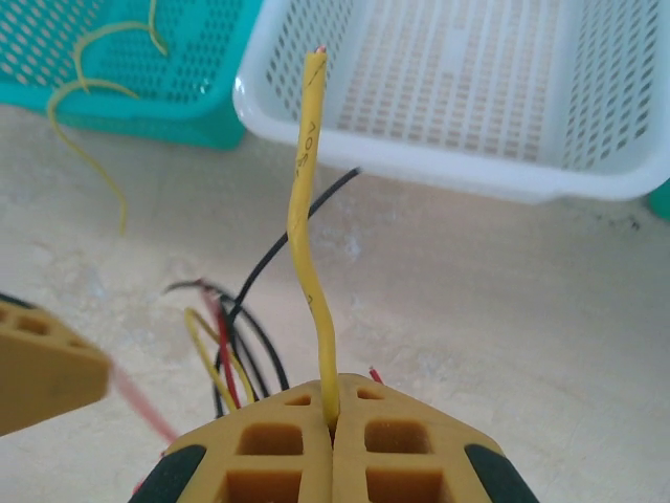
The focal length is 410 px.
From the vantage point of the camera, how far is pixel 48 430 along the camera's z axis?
32.2 centimetres

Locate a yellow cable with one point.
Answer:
(93, 82)

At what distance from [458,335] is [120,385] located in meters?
0.266

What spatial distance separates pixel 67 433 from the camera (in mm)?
319

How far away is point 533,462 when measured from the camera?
27.5 centimetres

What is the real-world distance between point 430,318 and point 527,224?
0.107m

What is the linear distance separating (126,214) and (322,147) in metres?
0.223

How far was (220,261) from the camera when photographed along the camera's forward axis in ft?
1.138

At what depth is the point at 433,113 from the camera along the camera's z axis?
35.6 cm

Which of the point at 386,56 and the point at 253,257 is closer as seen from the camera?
the point at 253,257

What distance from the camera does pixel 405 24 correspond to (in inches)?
15.32

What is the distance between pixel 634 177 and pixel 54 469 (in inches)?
17.20

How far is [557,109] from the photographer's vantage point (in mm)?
341

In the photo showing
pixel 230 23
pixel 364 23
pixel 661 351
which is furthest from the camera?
pixel 230 23

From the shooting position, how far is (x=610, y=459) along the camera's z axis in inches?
10.62

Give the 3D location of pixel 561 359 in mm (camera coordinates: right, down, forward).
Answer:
(163, 79, 292)

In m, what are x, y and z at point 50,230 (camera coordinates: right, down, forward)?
(-0.260, -0.017, 0.378)

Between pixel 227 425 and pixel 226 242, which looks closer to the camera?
pixel 227 425
